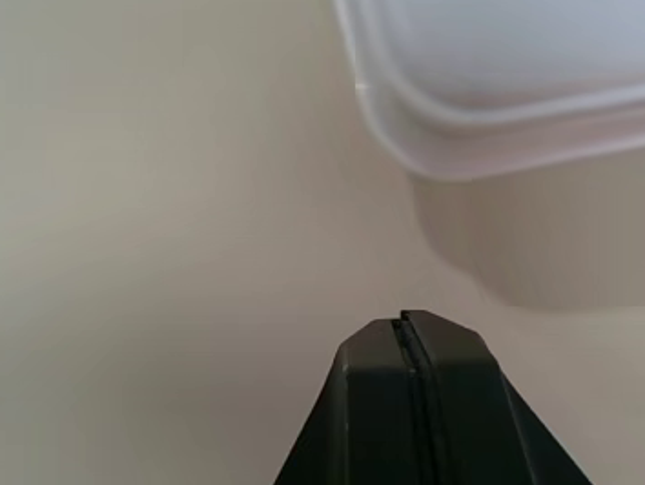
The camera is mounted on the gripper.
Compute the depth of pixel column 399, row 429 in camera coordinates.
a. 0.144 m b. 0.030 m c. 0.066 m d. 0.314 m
c
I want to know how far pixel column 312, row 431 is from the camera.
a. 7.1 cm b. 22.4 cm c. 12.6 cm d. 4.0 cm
a
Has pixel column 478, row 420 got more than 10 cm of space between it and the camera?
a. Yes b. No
b
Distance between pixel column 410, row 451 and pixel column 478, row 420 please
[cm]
0.7 cm
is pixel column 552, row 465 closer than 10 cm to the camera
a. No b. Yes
b
